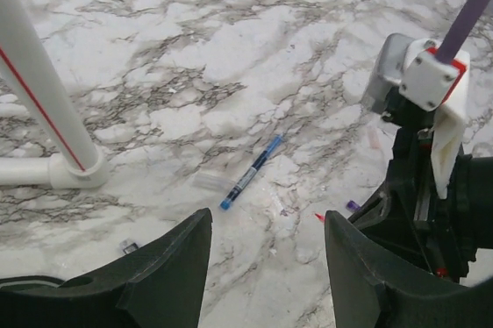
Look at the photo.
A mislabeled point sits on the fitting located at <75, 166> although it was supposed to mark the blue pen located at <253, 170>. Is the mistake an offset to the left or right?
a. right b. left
b
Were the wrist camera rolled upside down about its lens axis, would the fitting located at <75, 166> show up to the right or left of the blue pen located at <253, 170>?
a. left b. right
b
